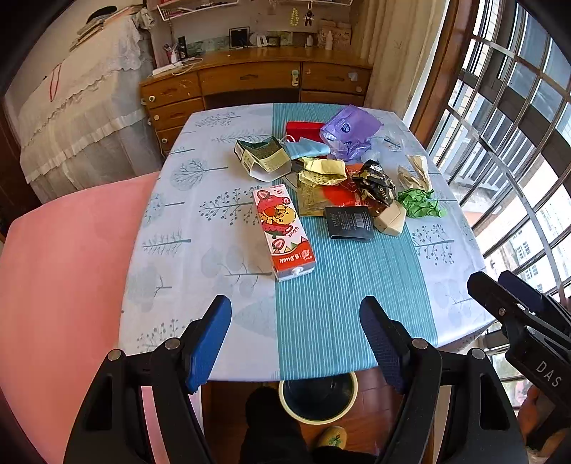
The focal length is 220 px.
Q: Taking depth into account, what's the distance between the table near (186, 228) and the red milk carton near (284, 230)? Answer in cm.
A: 17.3cm.
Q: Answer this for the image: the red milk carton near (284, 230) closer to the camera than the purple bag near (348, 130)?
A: Yep.
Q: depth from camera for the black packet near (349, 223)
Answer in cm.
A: 32.5cm.
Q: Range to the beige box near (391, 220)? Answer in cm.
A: 32.8cm.
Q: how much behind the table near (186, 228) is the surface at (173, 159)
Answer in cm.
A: 9.4cm.
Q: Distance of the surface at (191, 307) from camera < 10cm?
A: Nope.
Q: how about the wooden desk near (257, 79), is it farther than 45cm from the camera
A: Yep.
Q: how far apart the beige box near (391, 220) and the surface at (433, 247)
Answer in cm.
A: 10.4cm.
